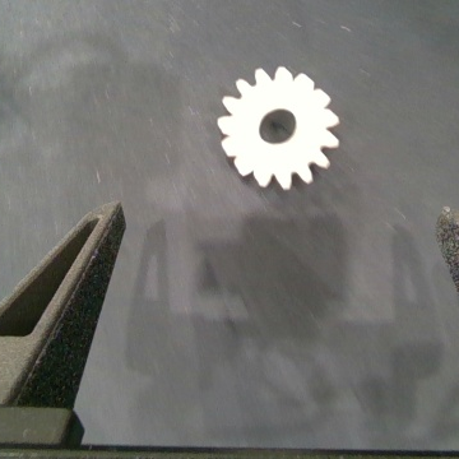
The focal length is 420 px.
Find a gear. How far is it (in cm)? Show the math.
Position in the image: (276, 131)
Opposite edges: (238, 168), (317, 89)
Size in pixels = sqrt((317 - 238)^2 + (168 - 89)^2) = 112 px
True size ≈ 4.2 cm
Distance from the camera = focal length * true size / size in pixels = 420 * 4.2 / 112 = 15.8 cm
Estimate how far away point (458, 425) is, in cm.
17.6
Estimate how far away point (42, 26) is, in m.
0.17
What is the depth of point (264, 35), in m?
0.17
